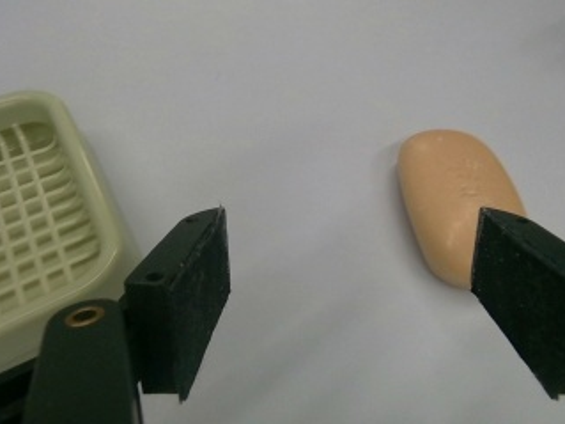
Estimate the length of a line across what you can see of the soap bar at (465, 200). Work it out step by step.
Real size ≈ 5.5 cm
Edge pixels: (410, 225), (511, 181)
Apparent size = √((511 − 410)² + (225 − 181)²) = 110 px
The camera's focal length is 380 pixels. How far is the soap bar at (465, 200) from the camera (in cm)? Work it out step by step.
Distance from the camera = focal length × real size / apparent size = 380 × 5.5 / 110 = 19.0 cm
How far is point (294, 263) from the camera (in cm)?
17.9
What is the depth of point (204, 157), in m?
0.211
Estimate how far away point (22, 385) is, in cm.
6.0
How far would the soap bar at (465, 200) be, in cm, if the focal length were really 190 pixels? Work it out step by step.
Distance from the camera = focal length × real size / apparent size = 190 × 5.5 / 110 = 9.5 cm
